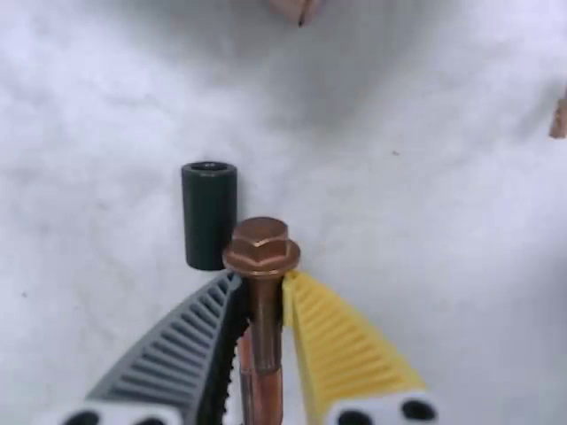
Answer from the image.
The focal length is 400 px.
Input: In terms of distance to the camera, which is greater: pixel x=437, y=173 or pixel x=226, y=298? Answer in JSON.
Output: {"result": "pixel x=437, y=173"}
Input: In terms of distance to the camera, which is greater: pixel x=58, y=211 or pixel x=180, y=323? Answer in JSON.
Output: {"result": "pixel x=58, y=211"}
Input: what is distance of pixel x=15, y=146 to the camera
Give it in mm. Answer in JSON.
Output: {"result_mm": 138}
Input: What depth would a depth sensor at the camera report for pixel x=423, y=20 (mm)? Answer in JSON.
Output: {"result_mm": 121}
